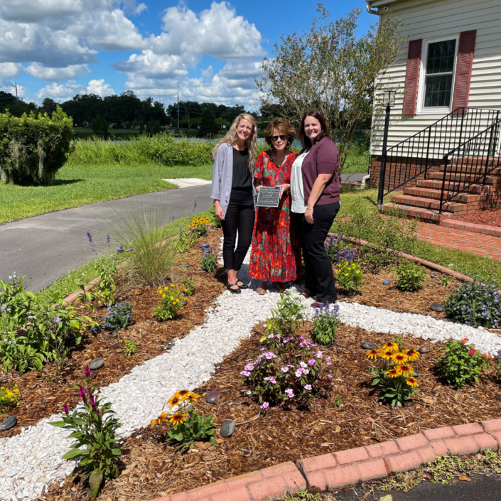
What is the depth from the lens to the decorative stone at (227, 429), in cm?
241.2
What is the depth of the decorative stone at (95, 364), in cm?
312.5
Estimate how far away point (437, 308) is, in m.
4.078
